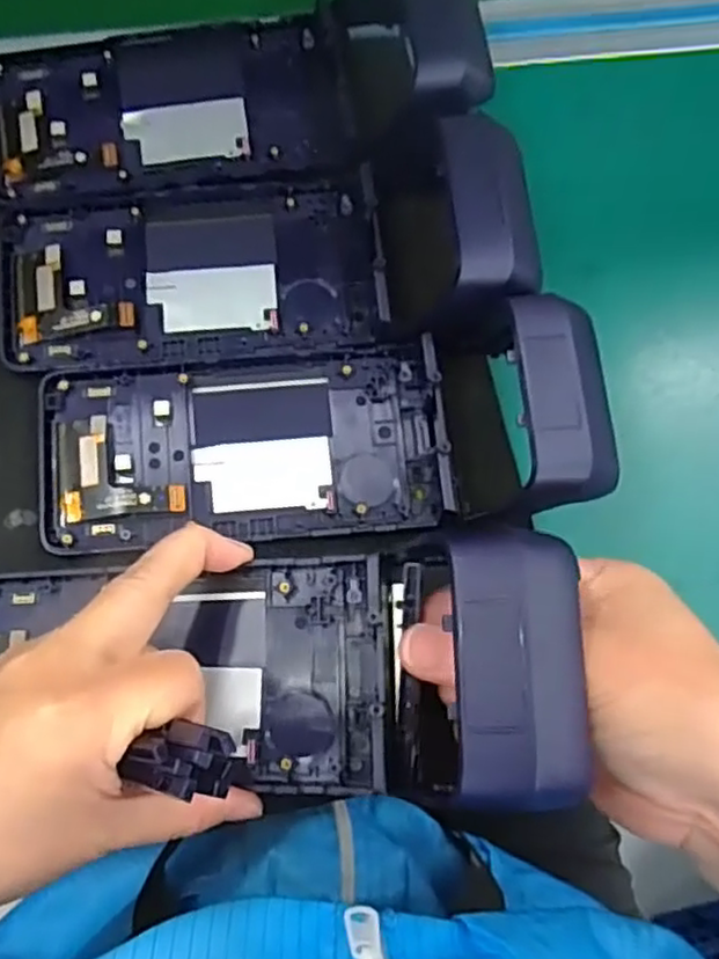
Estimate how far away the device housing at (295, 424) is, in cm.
30.4
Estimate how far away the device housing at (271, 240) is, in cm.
32.1
